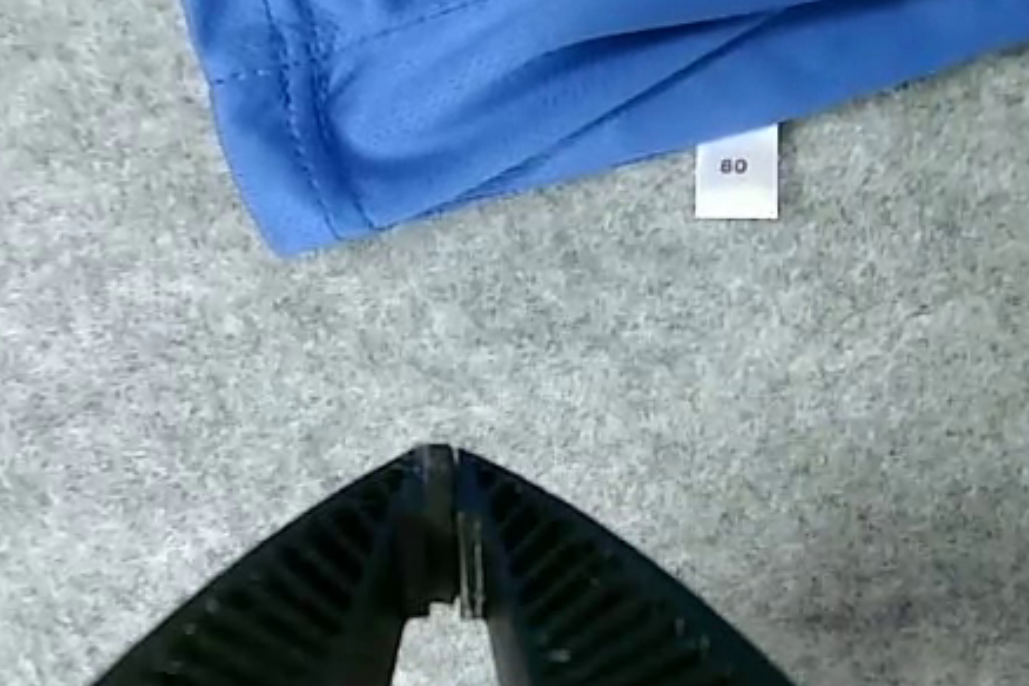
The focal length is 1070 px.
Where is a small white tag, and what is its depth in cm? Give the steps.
Pixel: (736, 167)
Edge pixels: (696, 171), (776, 171)
Size in the image = 776 - 696 = 80 px
Physical size: about 1.4 cm
Depth = focal length * physical size / size in the image = 1070 * 1.4 / 80 = 18.7 cm
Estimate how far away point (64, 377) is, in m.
0.208
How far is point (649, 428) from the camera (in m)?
0.207
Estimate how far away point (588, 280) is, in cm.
19.8
